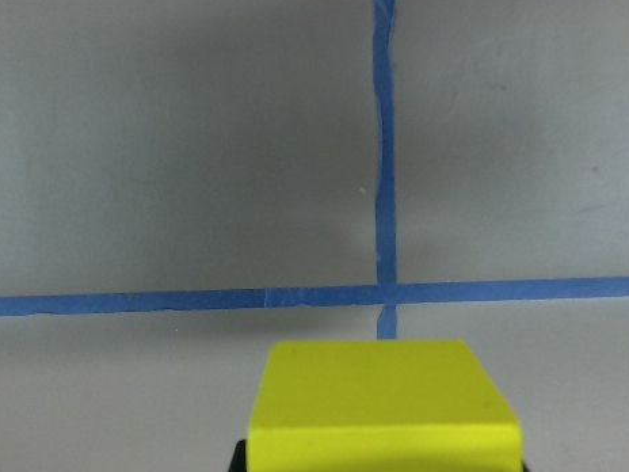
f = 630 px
**What's the z-distance of the spot at (x=278, y=56) from the camera? Reply in plain English.**
Somewhere near 0.292 m.

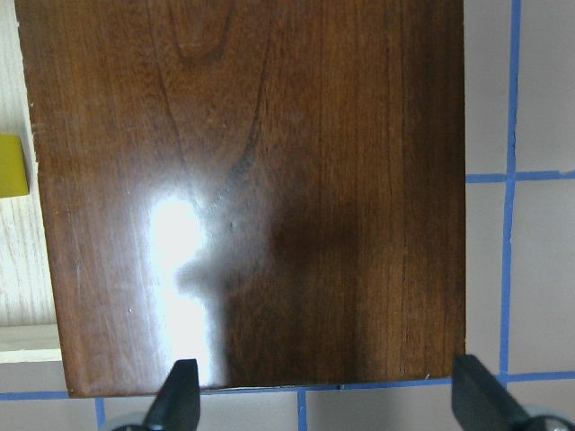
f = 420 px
**What's the z-distance of the spot at (x=137, y=301) from the camera? Reply in plain English.**
Somewhere near 0.261 m.

